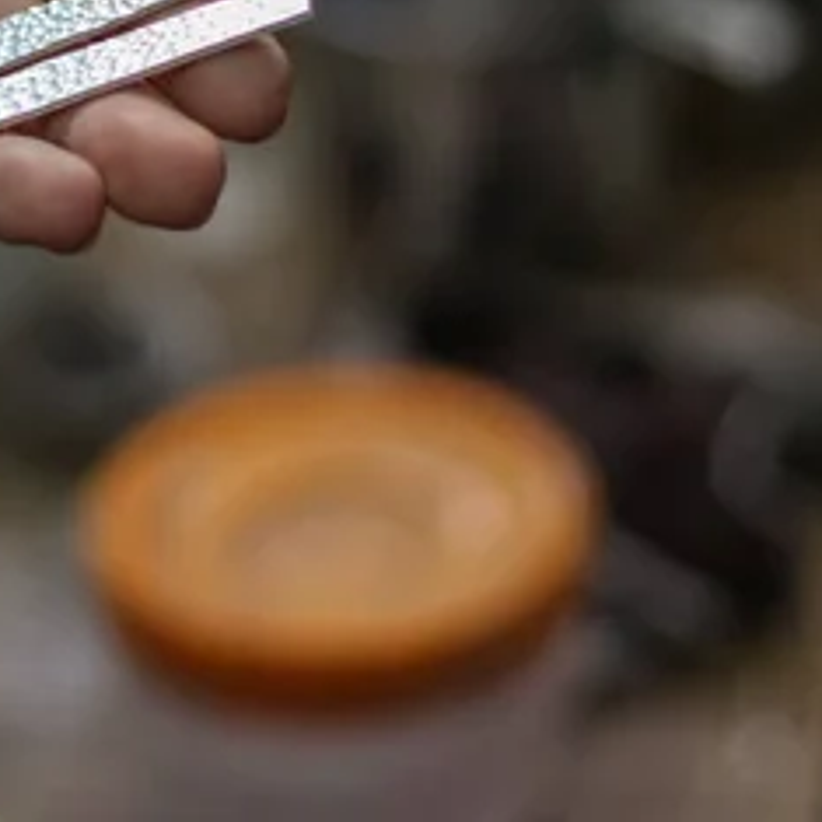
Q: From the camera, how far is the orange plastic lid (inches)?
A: Depth: 35.2 inches.
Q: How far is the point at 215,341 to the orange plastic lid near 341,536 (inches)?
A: ~7.0 inches
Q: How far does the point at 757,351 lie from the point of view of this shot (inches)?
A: 40.5 inches from the camera.
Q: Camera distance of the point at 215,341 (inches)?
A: 42.1 inches.
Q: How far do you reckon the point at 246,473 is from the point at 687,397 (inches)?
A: Looks like 5.5 inches.
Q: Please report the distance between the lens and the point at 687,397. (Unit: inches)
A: Roughly 39.0 inches.
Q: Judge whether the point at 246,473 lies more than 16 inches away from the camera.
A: yes
